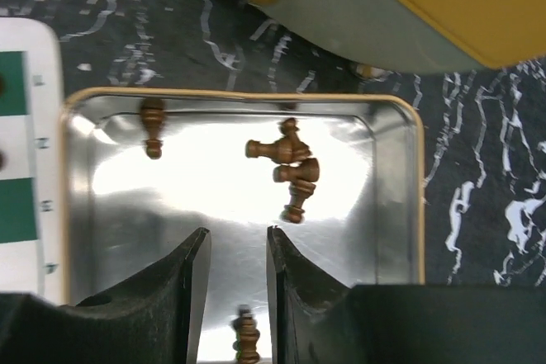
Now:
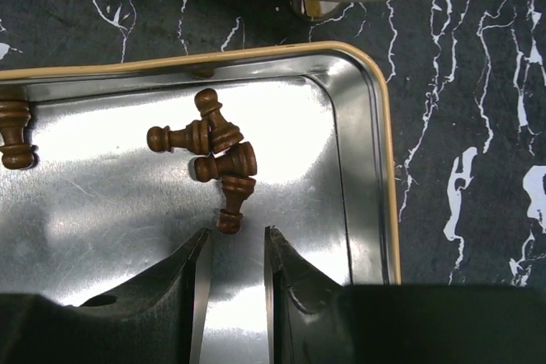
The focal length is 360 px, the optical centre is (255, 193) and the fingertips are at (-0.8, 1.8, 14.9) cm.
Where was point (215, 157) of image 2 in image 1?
[292, 166]
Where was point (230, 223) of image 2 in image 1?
[297, 215]
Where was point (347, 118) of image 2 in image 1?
[386, 150]
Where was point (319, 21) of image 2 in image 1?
[369, 80]
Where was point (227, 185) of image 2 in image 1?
[298, 186]
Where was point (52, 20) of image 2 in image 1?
[185, 58]
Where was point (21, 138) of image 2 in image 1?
[157, 136]
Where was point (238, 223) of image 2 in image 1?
[301, 216]
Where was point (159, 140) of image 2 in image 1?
[255, 149]
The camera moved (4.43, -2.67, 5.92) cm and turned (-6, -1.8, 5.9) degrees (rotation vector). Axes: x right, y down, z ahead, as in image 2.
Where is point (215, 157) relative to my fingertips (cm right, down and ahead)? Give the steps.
Same point in image 1: (292, 166)
Lens distortion: small
Corrected for the turn = (292, 166) rotated by (6, 1.8, -5.9) degrees = (299, 123)
Shift in x = 299 − 215 = 84 px
Pixels from centre = 299 − 255 = 44 px
Depth = (focal length × move right − pixels from centre × move ahead) ÷ shift = (360 × 4.43 − 44 × 5.92) ÷ 84 = (1594.8 − 260.48) ÷ 84 = 1334.32 ÷ 84 = 15.9 cm
Right of the camera = (x − centre x) × depth ÷ focal length = (215 − 255) × 15.9 ÷ 360 = -1.8 cm
Down from the camera = (y − centre y) × depth ÷ focal length = (157 − 193) × 15.9 ÷ 360 = -1.6 cm
Offset = (right, down, depth) − fingertips = (-1.8, -1.6, 15.9) − (-0.8, 1.8, 14.9) = (-1.0, -3.4, 1.0) cm
Between the fingers? no
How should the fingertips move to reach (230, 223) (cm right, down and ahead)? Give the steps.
Same point in image 1: (297, 215)
Lens distortion: small
Corrected for the turn = (297, 215) rotated by (6, 1.8, -5.9) degrees = (309, 172)
Shift in x = 309 − 230 = 79 px
Pixels from centre = 309 − 255 = 54 px
Depth = (focal length × move right − pixels from centre × move ahead) ÷ shift = (360 × 4.43 − 54 × 5.92) ÷ 79 = (1594.8 − 319.68) ÷ 79 = 1275.12 ÷ 79 = 16.1 cm
Right of the camera = (x − centre x) × depth ÷ focal length = (230 − 255) × 16.1 ÷ 360 = -1.1 cm
Down from the camera = (y − centre y) × depth ÷ focal length = (223 − 193) × 16.1 ÷ 360 = 1.3 cm
Offset = (right, down, depth) − fingertips = (-1.1, 1.3, 16.1) − (-0.8, 1.8, 14.9) = (-0.3, -0.5, 1.2) cm
Between the fingers? maybe
